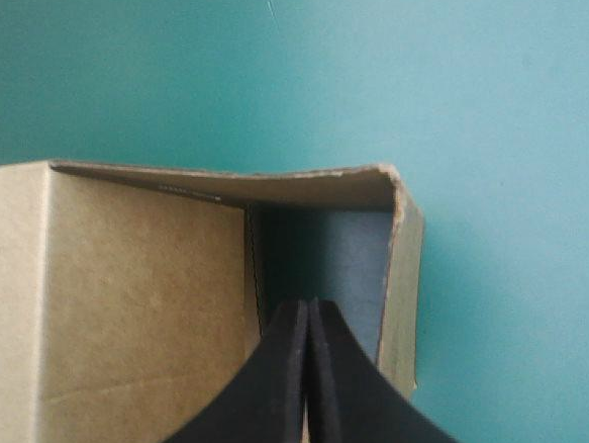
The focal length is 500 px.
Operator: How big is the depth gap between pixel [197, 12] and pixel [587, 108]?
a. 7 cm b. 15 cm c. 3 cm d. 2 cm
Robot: a
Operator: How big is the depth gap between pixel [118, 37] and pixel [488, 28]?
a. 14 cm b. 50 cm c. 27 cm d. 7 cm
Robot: d
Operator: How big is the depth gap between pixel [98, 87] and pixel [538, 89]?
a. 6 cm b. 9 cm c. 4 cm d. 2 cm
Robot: b
